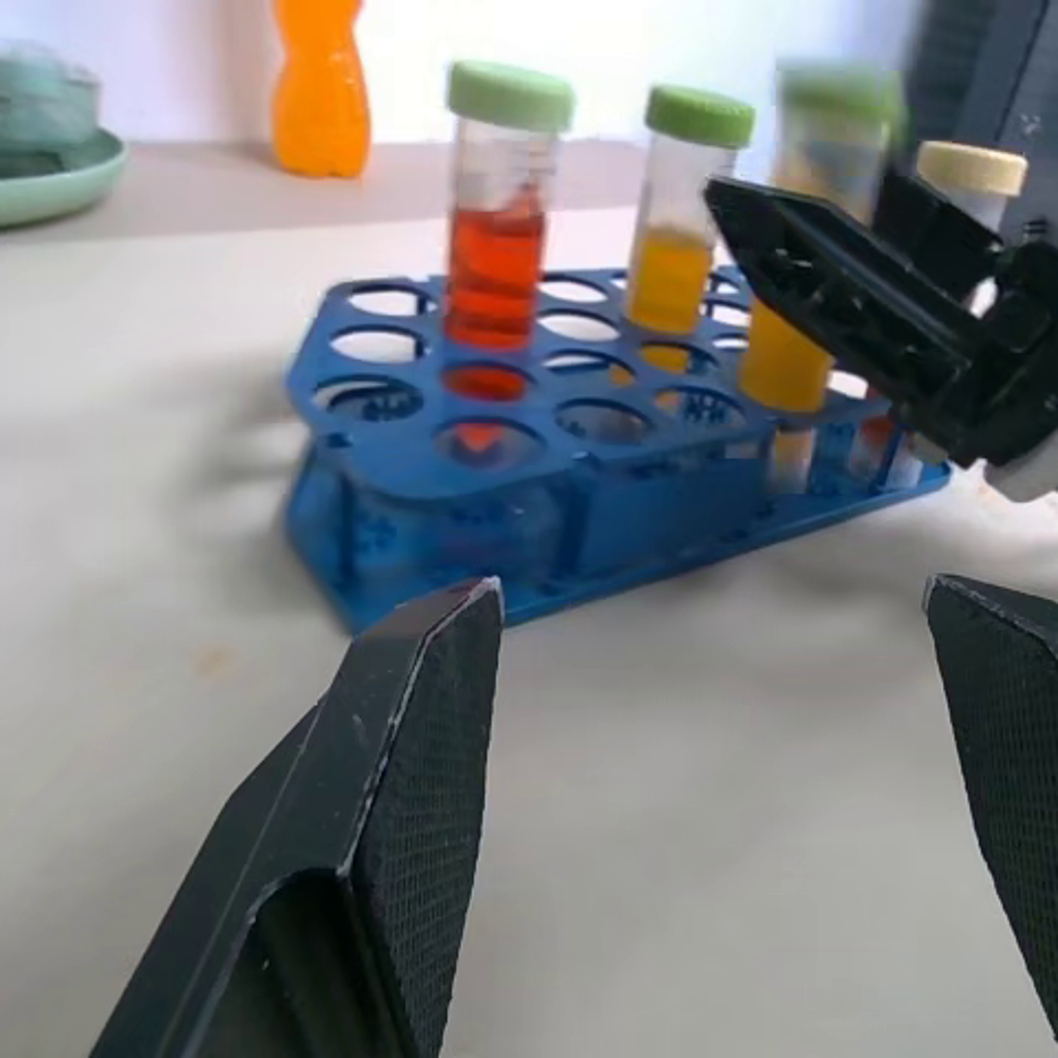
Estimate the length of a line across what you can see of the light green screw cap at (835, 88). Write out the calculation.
True size: about 3.4 cm
Edge pixels: (780, 75), (902, 105)
Apparent size = sqrt((902 - 780)^2 + (105 - 75)^2) = 126 px
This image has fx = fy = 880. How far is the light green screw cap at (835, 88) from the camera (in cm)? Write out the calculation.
Depth = focal length * true size / apparent size = 880 * 3.4 / 126 = 23.7 cm
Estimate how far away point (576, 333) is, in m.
0.303
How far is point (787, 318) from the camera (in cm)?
21.7
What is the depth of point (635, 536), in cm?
24.4
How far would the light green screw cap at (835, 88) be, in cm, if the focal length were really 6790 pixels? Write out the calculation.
Depth = focal length * true size / apparent size = 6790 * 3.4 / 126 = 183.2 cm
